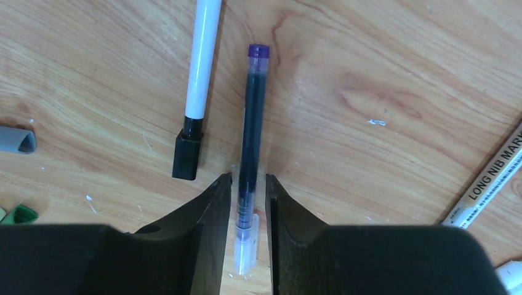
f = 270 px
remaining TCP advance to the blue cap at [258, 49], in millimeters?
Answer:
Approximately 25mm.
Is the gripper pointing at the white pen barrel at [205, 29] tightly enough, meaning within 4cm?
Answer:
No
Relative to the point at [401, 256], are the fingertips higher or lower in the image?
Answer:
The fingertips are higher in the image.
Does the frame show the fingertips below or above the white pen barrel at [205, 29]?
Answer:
In the frame, the fingertips are below the white pen barrel at [205, 29].
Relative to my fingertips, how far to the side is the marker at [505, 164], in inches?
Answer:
Probably 5.4in right.
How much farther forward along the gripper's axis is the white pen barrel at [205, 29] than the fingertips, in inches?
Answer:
I'd say 1.0in.
